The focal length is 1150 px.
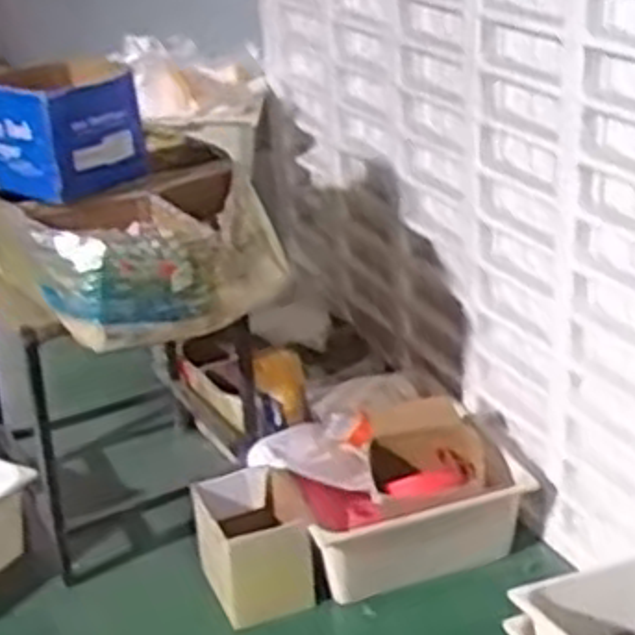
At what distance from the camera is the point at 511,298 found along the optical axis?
146.1 cm

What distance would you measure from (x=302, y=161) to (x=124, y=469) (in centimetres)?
56.7

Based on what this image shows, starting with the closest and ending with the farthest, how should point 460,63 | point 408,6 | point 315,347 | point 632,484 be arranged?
1. point 632,484
2. point 460,63
3. point 408,6
4. point 315,347

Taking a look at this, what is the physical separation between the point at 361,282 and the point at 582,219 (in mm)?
600

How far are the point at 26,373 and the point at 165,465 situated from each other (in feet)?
0.852

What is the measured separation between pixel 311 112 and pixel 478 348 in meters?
0.541

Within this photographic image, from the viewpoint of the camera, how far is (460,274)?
1.539 metres

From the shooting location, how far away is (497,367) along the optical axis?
1.436 m

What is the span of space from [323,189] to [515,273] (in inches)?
20.88

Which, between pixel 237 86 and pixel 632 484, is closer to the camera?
pixel 632 484

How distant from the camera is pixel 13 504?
1.466m

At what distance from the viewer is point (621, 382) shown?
1.279 m

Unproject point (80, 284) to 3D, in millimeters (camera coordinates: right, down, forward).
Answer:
(-240, -33, 1198)

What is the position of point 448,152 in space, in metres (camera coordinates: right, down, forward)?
(0.168, -0.209, 1.469)

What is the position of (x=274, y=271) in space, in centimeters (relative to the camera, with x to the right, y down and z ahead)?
(-4.6, -5.0, 127.5)

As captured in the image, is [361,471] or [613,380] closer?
[613,380]

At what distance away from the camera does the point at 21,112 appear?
1.261 metres

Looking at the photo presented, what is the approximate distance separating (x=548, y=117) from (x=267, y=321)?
0.607 metres

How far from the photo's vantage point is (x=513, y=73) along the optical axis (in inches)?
52.23

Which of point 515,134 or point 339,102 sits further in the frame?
point 339,102

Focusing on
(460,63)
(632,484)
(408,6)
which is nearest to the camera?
(632,484)

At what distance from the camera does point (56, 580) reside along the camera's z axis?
1455 mm

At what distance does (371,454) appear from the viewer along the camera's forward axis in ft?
4.964
